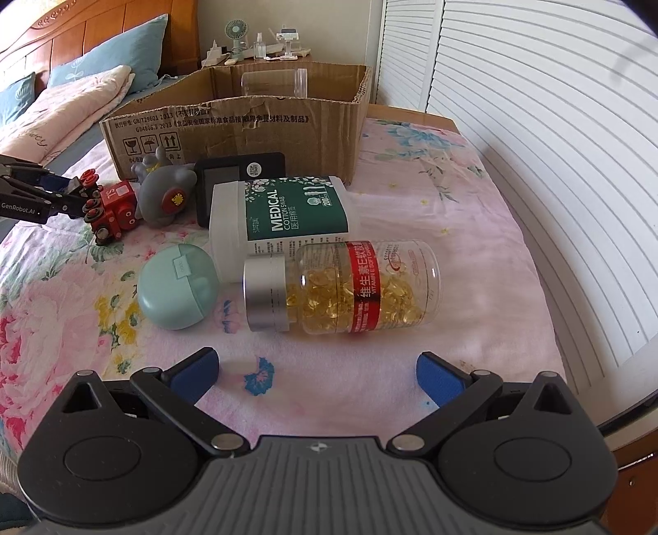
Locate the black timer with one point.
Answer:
(243, 176)

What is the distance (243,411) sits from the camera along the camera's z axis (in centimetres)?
13.3

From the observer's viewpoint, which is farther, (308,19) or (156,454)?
(308,19)

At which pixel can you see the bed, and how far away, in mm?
(452,230), 216 mm

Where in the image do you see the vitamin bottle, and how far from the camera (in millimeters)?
(350, 288), 134 millimeters

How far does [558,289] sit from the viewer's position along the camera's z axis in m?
0.312

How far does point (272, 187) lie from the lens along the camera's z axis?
0.590 ft

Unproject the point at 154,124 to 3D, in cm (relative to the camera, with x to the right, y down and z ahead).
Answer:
(-14.4, -14.0, 21.8)

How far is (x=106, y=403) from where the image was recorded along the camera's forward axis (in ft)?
0.207

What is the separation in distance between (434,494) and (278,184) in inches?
6.97

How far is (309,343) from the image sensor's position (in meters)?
0.159

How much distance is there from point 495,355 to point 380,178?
185mm

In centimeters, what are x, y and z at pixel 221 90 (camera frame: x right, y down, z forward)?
(-15.3, -30.6, 40.2)

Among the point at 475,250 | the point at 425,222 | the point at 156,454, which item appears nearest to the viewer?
the point at 156,454

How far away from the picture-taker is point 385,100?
116.9 cm

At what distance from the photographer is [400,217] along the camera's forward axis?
0.744ft

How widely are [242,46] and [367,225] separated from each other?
133.0 cm

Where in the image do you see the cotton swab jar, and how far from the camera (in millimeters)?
(284, 214), 163 millimeters

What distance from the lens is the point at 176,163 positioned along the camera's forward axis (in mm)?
248

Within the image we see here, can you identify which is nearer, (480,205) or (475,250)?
(475,250)

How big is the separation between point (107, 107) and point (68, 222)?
879 mm
